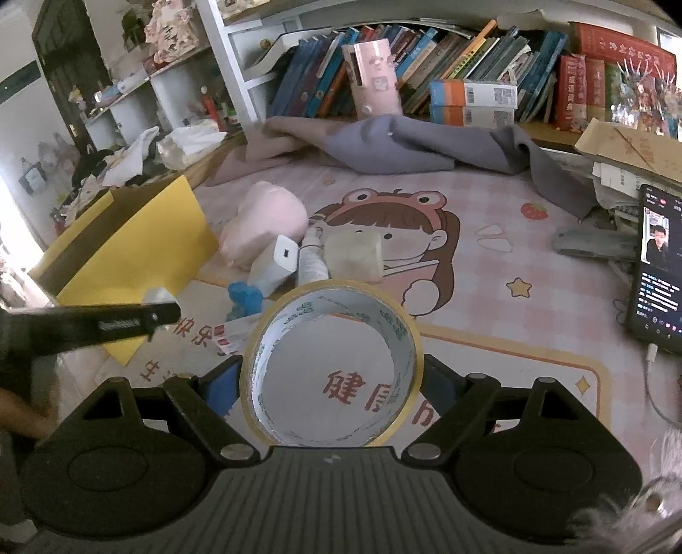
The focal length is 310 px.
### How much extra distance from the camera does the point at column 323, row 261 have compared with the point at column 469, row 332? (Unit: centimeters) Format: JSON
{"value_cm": 6.3}

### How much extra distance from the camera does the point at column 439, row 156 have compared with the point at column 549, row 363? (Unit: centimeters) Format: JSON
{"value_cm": 22.9}

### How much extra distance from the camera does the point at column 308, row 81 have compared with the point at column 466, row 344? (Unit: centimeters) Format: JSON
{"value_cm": 35.8}

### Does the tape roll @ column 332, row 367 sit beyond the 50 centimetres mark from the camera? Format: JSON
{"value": false}

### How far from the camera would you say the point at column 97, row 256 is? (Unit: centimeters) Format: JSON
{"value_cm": 26.9}

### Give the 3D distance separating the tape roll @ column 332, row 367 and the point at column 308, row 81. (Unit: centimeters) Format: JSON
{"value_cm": 62.0}

